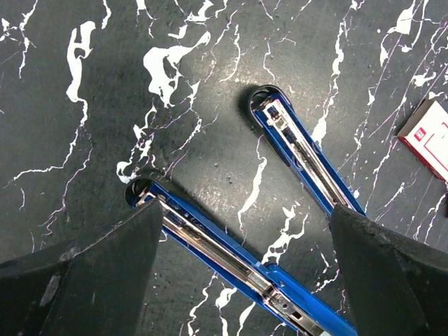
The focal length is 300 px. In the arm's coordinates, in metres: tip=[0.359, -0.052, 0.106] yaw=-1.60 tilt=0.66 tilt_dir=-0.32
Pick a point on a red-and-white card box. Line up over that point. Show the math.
Red-and-white card box: at (434, 138)
Spot straight below the gripper: (220, 165)
Offset right in the image ≈ 0.182 m
Offset up in the image ≈ 0.019 m
Image right, in the arm's axes = (cos(yaw), sin(yaw)) = (cos(-1.60), sin(-1.60)) = (-0.029, -1.000)
Image up, in the arm's axes = (-sin(yaw), cos(yaw)) = (1.000, -0.029)
Move = offset right · image right + offset up · image up = 0.182 · (-0.029, -1.000) + 0.019 · (1.000, -0.029) = (0.014, -0.183) m
Target = tip + move = (0.359, -0.052) + (0.014, -0.183) = (0.373, -0.235) m
Length of the move = √(0.014² + (-0.183)²) = 0.184 m
Lined up before moving (within 0.02 m)? 0.184 ≥ 0.02, so no
